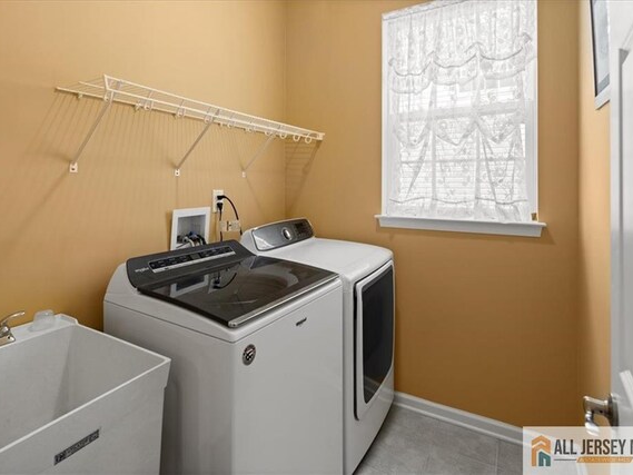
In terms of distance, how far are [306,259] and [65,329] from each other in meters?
1.03

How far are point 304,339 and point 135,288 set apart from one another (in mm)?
632

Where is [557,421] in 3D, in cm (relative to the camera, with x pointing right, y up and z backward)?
(126, -96, -194)

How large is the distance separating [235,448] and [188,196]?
122 centimetres

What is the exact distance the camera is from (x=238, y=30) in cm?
215

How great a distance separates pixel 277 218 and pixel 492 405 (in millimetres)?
1731

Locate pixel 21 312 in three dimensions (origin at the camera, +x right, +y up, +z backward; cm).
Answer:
(-100, -25, -122)

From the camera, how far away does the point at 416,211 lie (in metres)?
2.20

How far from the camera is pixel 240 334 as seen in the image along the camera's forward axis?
3.46 feet

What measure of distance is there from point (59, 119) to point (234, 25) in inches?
47.6

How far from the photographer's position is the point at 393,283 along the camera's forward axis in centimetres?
215

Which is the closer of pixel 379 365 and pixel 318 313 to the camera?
pixel 318 313

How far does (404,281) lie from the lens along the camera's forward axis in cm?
228

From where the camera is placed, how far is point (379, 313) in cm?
192

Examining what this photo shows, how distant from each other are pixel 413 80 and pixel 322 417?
1.85 meters

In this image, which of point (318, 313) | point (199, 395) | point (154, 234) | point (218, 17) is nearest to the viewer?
point (199, 395)

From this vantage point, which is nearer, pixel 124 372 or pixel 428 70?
pixel 124 372

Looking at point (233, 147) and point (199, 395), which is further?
point (233, 147)

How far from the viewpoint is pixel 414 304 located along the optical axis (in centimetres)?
226

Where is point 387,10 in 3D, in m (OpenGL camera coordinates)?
(0.42, 1.35, -2.20)

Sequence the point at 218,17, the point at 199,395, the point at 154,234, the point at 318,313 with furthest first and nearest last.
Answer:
the point at 218,17, the point at 154,234, the point at 318,313, the point at 199,395

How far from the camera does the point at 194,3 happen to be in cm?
185

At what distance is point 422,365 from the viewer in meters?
2.27
